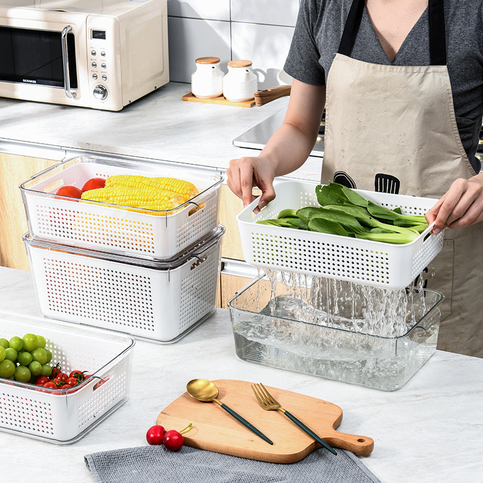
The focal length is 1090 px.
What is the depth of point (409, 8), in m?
1.85
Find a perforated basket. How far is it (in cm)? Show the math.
Pixel: (336, 247)
Edge pixels: (238, 227), (438, 253)
Span in pixels = sqrt((438 - 238)^2 + (253 - 227)^2) = 202 px
Actual span: about 28.0 cm
Distance from the camera = focal length * actual span / span in pixels = 1090 * 28.0 / 202 = 151.1 cm
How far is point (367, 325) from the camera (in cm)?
159.9
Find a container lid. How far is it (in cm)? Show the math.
Pixel: (136, 259)
Edge pixels: (26, 244), (211, 252)
Span in pixels = sqrt((211 - 26)^2 + (252 - 244)^2) = 185 px
Actual span: about 29.3 cm
Distance from the camera = focal length * actual span / span in pixels = 1090 * 29.3 / 185 = 172.6 cm
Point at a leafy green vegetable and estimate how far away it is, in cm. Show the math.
Pixel: (351, 218)
Edge pixels: (257, 221), (426, 226)
Span in pixels = sqrt((426 - 257)^2 + (226 - 221)^2) = 169 px
Actual span: about 24.2 cm
Distance from the camera = focal length * actual span / span in pixels = 1090 * 24.2 / 169 = 156.1 cm
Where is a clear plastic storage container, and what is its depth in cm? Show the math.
Pixel: (333, 334)
Edge pixels: (232, 322), (435, 347)
Span in pixels = sqrt((435 - 232)^2 + (347 - 322)^2) = 205 px
Actual span: about 30.3 cm
Distance from the camera = focal length * actual span / span in pixels = 1090 * 30.3 / 205 = 161.1 cm
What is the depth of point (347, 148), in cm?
194.6
